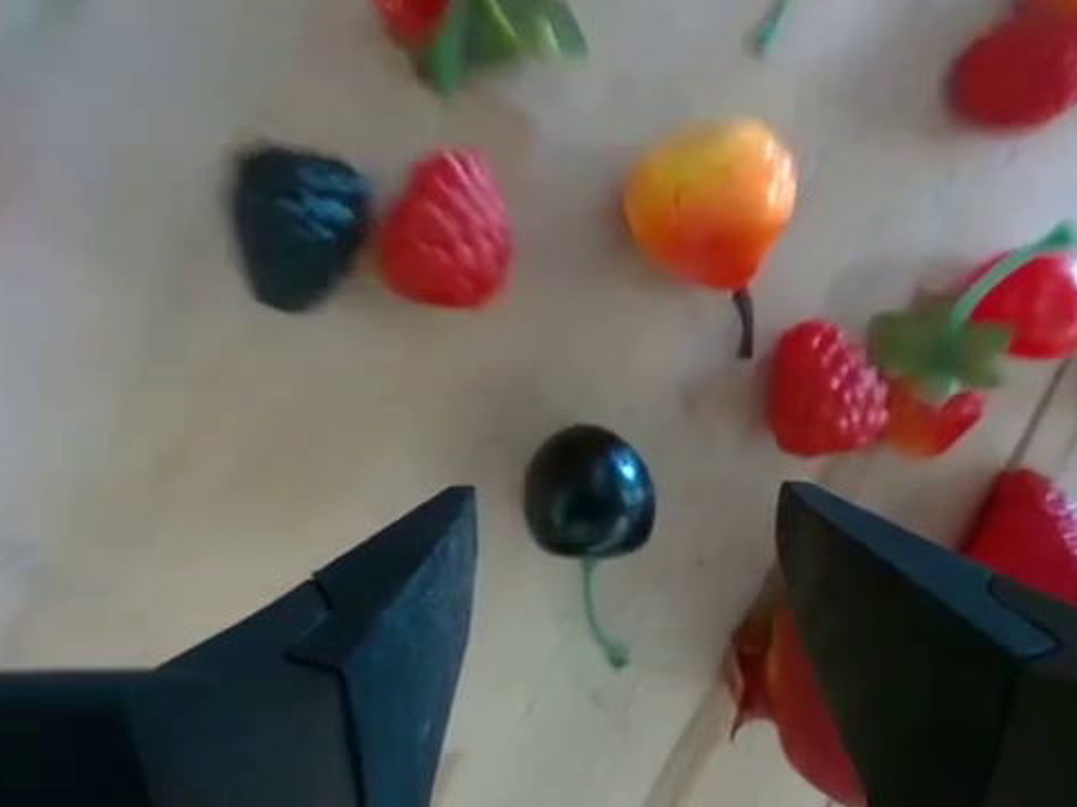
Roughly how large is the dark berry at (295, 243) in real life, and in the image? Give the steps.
Real span ≈ 2.6 cm
Edges: (284, 310), (310, 153)
Apparent span = √((310 - 284)² + (310 - 153)²) = 159 px
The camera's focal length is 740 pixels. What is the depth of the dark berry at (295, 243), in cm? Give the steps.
Depth = focal length · real span / apparent span = 740 · 2.6 / 159 = 12.1 cm
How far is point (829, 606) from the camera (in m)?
0.089
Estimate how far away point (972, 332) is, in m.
0.147
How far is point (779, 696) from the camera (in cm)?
14.5
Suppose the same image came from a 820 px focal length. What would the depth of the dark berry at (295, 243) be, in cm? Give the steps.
Depth = focal length · real span / apparent span = 820 · 2.6 / 159 = 13.4 cm
